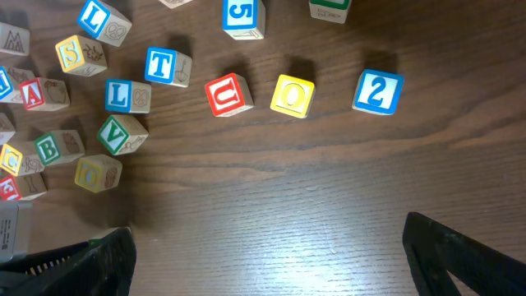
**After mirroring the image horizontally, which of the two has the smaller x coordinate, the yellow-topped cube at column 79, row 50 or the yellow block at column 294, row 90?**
The yellow block

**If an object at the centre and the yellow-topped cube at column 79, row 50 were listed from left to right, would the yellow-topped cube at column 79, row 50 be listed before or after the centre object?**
Before

